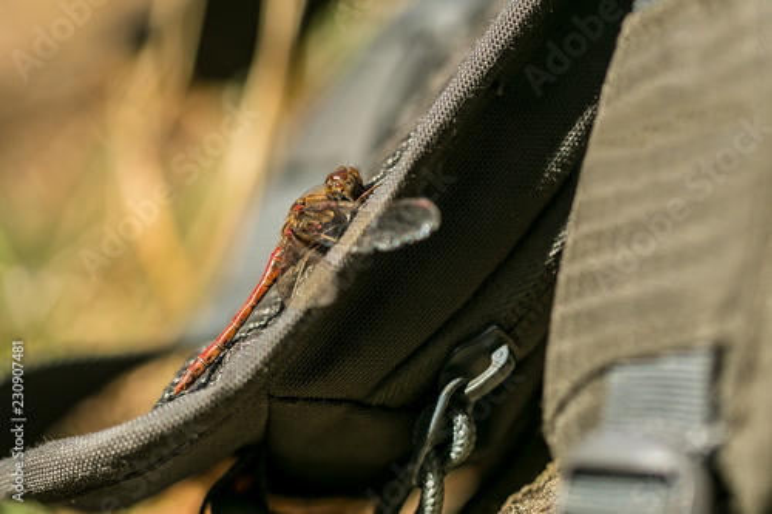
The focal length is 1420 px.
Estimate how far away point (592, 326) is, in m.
0.149
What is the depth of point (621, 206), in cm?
15.3
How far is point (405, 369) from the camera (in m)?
0.177
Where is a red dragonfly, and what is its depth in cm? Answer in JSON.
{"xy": [314, 241], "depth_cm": 19.3}
